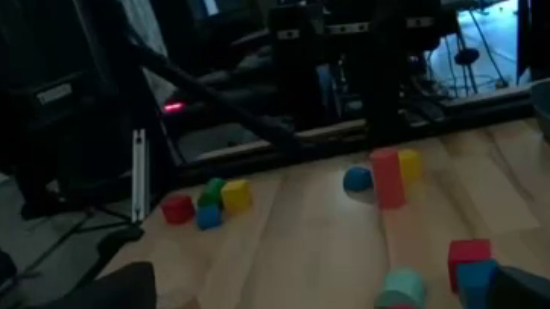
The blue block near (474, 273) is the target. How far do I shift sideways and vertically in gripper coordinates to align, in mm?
To center the blue block near (474, 273) on the tool axis, the gripper moves 125 millimetres right and 115 millimetres down.
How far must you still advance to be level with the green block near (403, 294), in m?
Approximately 0.227 metres.
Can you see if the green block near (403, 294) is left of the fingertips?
no
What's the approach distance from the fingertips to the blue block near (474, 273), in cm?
21.2 centimetres more.
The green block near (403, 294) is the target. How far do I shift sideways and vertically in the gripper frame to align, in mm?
It's 81 millimetres right and 142 millimetres down in the gripper's frame.
